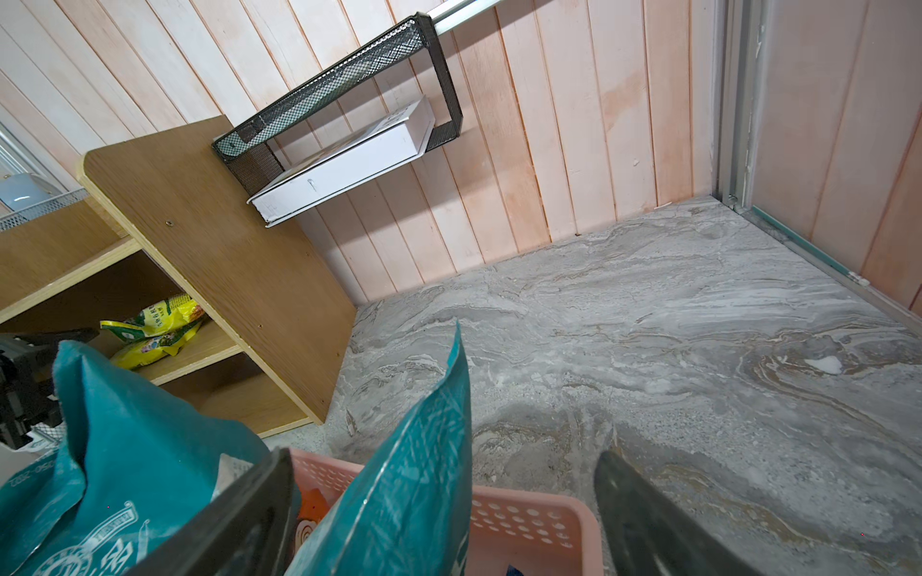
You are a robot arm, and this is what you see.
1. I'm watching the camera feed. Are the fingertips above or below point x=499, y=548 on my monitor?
above
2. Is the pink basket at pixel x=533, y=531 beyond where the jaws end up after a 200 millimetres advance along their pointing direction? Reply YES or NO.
NO
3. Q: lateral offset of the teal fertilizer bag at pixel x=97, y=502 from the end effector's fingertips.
194 millimetres left
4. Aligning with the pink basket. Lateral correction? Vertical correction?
70 millimetres right, 188 millimetres down
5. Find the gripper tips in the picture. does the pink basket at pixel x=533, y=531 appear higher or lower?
lower
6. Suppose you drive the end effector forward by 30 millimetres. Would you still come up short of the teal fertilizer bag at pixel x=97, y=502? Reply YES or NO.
YES
